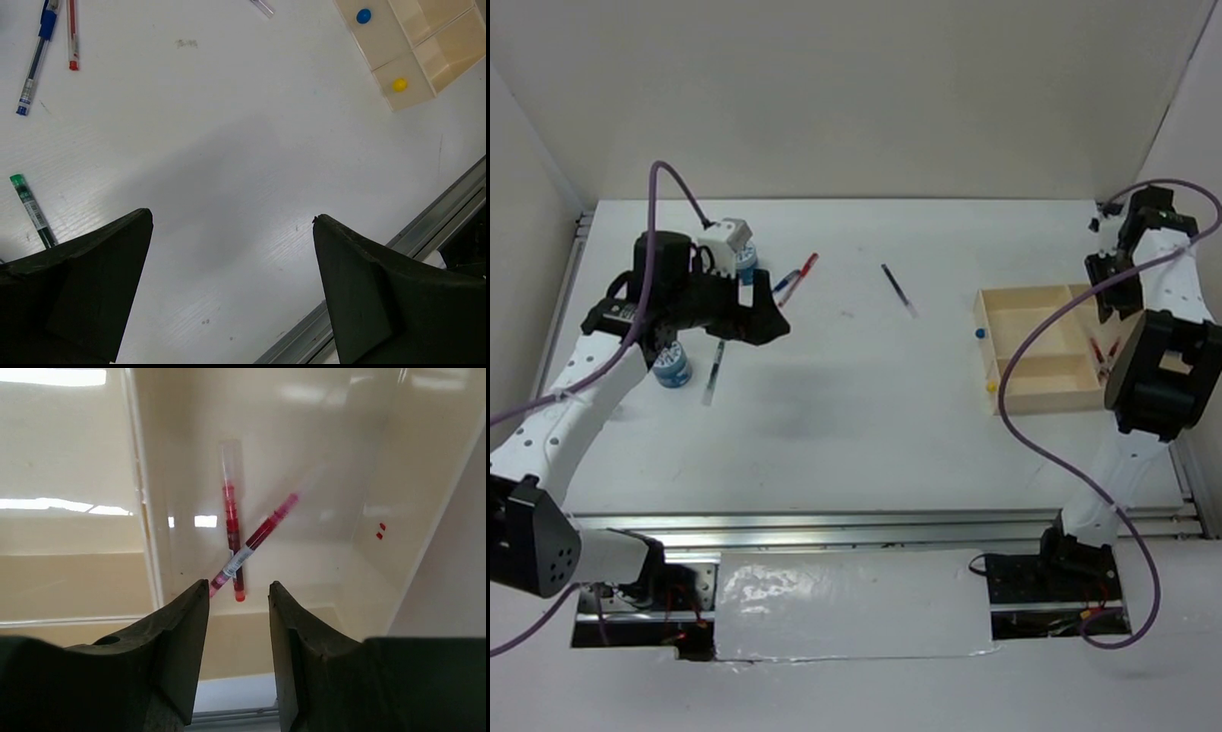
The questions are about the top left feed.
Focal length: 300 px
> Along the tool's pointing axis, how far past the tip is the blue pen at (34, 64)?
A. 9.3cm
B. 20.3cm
B
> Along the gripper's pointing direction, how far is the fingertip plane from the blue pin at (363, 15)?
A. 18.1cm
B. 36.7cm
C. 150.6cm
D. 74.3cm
B
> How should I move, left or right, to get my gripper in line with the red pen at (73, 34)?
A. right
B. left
B
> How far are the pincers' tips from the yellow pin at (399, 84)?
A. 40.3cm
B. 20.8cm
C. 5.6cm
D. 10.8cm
A
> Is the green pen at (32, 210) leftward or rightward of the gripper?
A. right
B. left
B
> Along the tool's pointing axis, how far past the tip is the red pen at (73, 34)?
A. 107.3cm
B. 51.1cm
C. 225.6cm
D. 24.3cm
D
